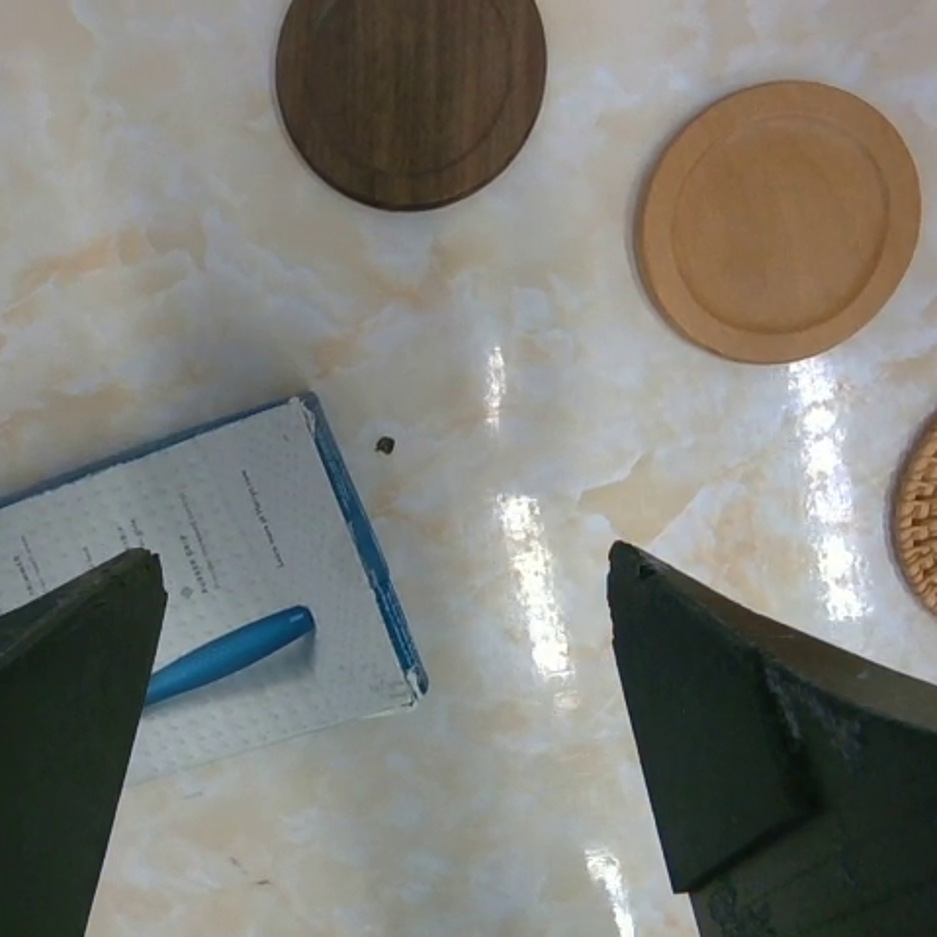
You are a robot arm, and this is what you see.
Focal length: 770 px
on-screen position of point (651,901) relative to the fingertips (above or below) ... below
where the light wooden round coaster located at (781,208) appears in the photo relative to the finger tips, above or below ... above
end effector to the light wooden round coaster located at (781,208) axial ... 0.147m
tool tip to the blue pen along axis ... 0.039m
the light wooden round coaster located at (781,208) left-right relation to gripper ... right
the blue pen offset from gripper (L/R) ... left 0.050m
